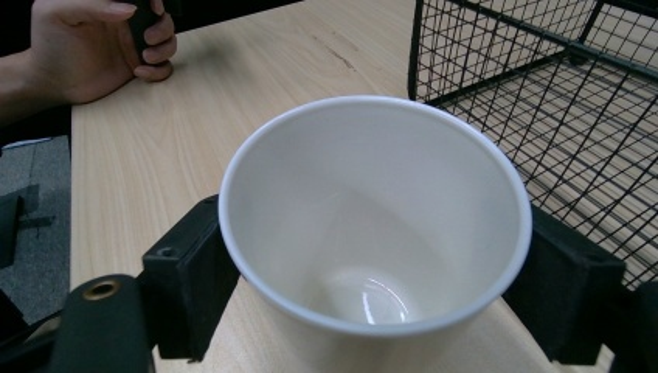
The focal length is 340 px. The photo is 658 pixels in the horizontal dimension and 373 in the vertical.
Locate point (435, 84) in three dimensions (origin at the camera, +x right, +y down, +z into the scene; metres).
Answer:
(0.100, -0.095, 0.314)

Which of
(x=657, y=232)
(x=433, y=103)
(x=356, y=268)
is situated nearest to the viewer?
(x=356, y=268)

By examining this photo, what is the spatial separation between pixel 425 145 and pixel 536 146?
20.6cm

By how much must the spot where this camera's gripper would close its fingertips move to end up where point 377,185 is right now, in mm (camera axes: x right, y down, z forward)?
(7, -7, -3)

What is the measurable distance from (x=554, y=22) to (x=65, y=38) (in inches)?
19.39

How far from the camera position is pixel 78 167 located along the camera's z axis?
0.266 meters

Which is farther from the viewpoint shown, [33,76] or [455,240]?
[33,76]

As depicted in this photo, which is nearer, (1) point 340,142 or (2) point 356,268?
(1) point 340,142

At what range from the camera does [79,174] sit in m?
0.260

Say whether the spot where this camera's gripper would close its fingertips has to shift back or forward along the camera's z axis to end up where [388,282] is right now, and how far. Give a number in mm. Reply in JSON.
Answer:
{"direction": "forward", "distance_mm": 30}

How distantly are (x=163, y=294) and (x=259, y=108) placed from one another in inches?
10.25

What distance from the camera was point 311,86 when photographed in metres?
0.325

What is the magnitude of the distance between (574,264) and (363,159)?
0.057 meters

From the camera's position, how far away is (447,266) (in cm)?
10.1

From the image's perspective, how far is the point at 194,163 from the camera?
0.260 meters

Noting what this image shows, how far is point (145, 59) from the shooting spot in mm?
328

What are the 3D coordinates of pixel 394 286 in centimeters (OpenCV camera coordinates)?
(2.8, 4.2, 14.0)

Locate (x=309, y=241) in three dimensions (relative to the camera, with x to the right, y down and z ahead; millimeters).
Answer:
(-7, 20, 120)

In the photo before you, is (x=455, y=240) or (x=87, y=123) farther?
(x=87, y=123)

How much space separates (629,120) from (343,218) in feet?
0.918

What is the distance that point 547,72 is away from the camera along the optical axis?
12.45 inches

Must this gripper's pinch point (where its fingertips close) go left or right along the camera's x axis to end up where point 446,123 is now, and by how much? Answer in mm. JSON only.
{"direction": "right", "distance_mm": 20}

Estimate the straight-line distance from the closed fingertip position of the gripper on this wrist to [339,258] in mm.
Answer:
35

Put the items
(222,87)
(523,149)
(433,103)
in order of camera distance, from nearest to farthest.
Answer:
(523,149), (433,103), (222,87)

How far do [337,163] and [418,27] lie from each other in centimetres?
17.1

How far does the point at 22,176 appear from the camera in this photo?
48.57 inches

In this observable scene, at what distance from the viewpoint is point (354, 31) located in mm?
400
